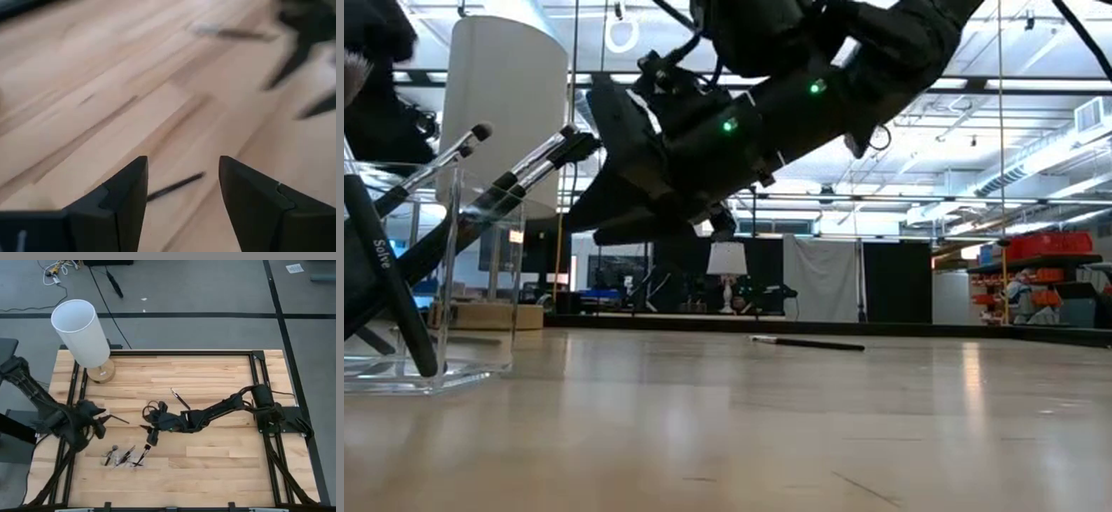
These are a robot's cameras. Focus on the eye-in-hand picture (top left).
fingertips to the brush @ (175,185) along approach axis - 11 cm
